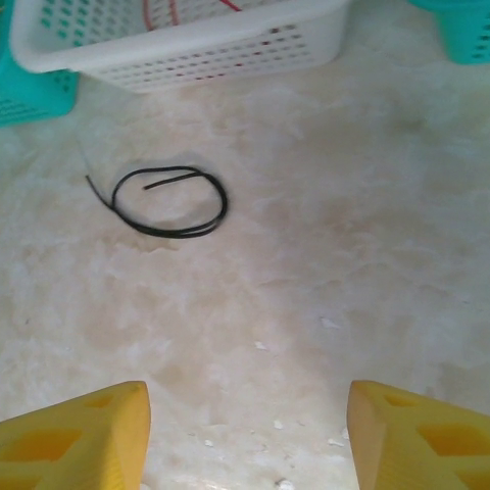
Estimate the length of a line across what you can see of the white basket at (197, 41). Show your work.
Real size ≈ 24.0 cm
Edge pixels: (11, 46), (339, 46)
Size in pixels = 339 − 11 = 328 px
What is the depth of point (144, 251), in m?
0.34
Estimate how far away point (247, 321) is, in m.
0.30
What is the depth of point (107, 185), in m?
0.37
